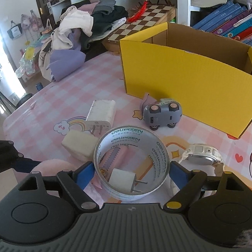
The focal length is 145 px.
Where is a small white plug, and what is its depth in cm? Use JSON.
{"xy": [122, 179], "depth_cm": 16.1}
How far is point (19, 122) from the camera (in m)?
0.282
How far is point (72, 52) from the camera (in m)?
0.364
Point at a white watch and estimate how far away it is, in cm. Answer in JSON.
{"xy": [201, 157], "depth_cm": 15.6}
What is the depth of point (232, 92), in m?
0.153
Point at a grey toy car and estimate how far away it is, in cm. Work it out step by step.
Position in the image: (161, 114)
Edge pixels: (142, 118), (182, 112)
Span in the image = sqrt((182 - 142)**2 + (118 - 112)**2) = 40 px
Actual span ~ 6.1 cm
Depth = focal length * actual span / span in the image = 145 * 6.1 / 40 = 22.1 cm
